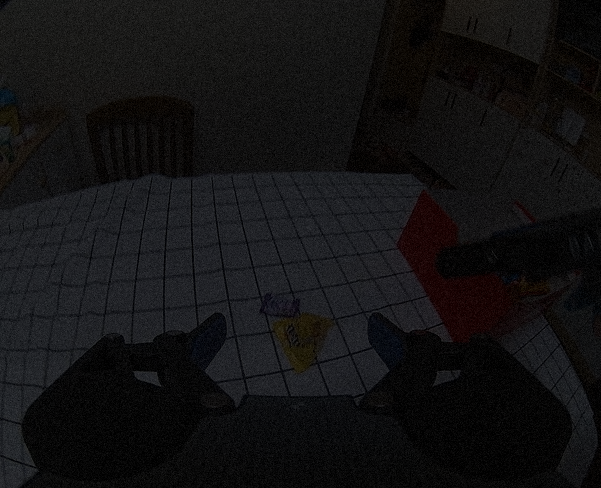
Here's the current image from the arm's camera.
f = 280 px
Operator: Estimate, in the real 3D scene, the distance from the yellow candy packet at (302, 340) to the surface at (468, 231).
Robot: 37.3 centimeters
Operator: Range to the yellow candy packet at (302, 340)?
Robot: 25.2 centimeters
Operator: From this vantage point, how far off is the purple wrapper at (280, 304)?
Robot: 30.1 centimeters
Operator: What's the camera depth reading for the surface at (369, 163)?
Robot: 239.7 centimeters
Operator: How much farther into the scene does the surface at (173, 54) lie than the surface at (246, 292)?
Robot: 41.1 centimeters
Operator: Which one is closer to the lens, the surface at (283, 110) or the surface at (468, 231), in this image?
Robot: the surface at (468, 231)
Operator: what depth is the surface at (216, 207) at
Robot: 41.7 centimeters
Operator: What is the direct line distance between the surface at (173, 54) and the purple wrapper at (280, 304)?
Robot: 94.6 centimeters
